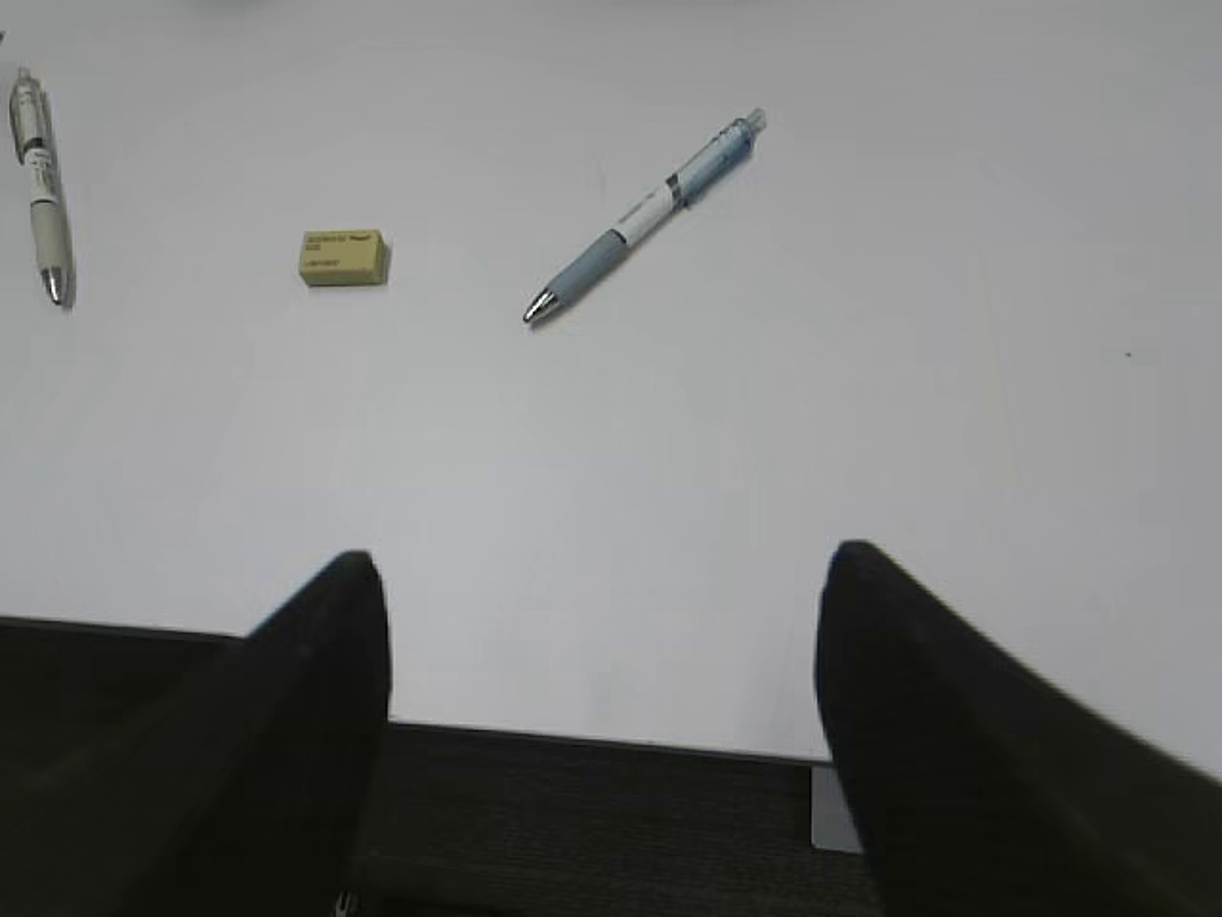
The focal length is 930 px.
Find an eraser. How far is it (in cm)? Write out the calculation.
Location: (346, 256)
Edge pixels: (300, 257), (386, 257)
Span in pixels = 386 - 300 = 86 px
Physical span: about 3.5 cm
Distance from the camera = focal length * physical span / span in pixels = 930 * 3.5 / 86 = 37.8 cm
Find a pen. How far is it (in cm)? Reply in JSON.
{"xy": [732, 144], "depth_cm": 40.4}
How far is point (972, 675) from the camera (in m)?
0.087
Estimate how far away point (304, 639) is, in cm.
9.4
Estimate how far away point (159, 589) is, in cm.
33.8
